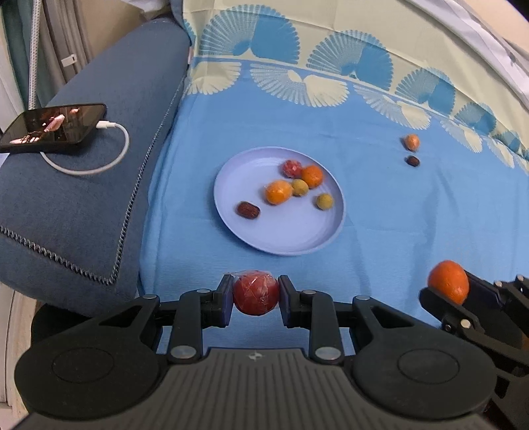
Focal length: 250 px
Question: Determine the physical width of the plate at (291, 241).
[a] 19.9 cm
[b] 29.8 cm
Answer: [a]

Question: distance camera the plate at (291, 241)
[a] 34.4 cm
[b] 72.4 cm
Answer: [a]

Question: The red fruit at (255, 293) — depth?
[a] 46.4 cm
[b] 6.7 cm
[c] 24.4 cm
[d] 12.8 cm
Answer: [d]

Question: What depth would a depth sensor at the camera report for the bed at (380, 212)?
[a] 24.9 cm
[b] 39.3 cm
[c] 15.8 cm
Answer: [b]

